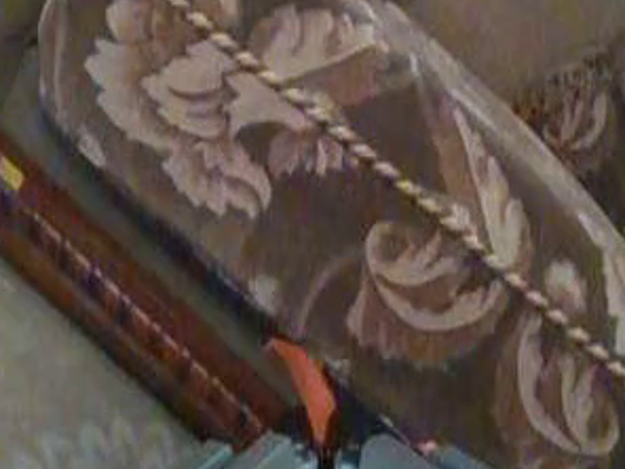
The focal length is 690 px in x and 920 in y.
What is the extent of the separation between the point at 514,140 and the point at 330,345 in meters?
0.344

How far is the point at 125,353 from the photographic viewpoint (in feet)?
2.592

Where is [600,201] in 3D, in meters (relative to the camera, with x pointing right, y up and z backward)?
(0.493, 0.044, -1.195)

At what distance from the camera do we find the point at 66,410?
0.780 metres

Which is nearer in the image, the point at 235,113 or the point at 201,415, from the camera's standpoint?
the point at 235,113

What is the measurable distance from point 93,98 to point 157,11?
85mm

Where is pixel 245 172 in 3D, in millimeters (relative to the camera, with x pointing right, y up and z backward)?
(-61, 43, -623)

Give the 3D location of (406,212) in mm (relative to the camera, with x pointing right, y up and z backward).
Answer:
(85, 16, -631)

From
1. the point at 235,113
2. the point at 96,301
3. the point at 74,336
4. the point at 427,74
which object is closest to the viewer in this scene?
the point at 235,113

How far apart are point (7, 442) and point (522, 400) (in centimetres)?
52.3

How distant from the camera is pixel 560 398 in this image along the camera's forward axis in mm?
664

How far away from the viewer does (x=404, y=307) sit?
64.8 cm

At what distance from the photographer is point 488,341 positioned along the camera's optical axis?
654 mm

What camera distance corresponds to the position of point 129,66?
60.3 cm

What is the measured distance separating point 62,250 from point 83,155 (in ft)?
0.455

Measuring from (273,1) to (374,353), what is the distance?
0.264 metres

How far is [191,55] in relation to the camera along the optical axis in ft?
1.972

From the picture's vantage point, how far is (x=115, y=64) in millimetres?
603

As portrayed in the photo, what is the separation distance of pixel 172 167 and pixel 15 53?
21.3cm

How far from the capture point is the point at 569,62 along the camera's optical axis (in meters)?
1.267

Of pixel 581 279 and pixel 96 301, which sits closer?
pixel 581 279

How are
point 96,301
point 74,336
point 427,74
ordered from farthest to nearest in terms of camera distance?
point 74,336 > point 96,301 > point 427,74

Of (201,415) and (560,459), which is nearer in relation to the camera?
(560,459)
